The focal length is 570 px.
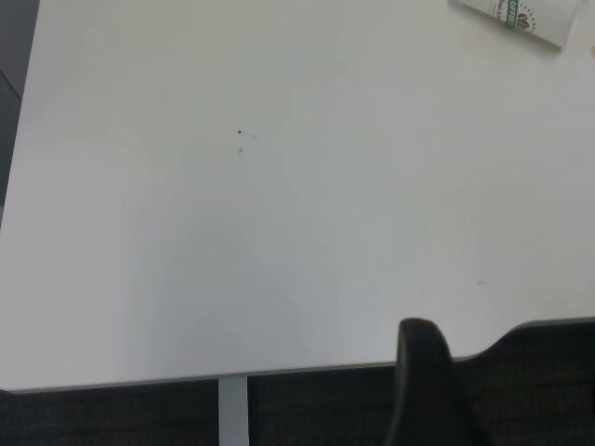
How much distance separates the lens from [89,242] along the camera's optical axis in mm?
521

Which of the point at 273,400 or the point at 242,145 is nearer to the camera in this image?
the point at 242,145

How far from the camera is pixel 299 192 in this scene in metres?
0.54

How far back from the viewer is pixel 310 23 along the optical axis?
0.63 metres

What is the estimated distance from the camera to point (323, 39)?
61.7 centimetres

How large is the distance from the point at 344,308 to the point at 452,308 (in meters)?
0.09

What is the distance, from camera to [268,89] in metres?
0.59

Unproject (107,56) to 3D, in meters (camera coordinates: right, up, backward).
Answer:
(-0.209, 0.185, -0.611)

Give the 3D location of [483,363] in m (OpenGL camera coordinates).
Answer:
(0.423, -0.315, -1.347)

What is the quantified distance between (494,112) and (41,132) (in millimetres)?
451

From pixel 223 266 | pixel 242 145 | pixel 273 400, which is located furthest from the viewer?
pixel 273 400

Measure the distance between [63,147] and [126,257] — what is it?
0.14 m

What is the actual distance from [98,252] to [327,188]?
0.22 metres

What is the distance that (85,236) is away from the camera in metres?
0.52

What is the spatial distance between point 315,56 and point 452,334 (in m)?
0.32

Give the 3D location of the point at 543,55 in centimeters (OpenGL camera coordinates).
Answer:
(25.0, 18.3, -60.2)

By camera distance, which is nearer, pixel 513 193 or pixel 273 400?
pixel 513 193

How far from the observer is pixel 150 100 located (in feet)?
1.92

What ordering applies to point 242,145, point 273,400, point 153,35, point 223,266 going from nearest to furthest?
point 223,266 < point 242,145 < point 153,35 < point 273,400

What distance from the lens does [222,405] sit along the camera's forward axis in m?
1.30

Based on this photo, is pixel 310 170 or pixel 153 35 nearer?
pixel 310 170

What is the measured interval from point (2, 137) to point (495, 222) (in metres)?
0.65

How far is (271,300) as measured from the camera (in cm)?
49.5
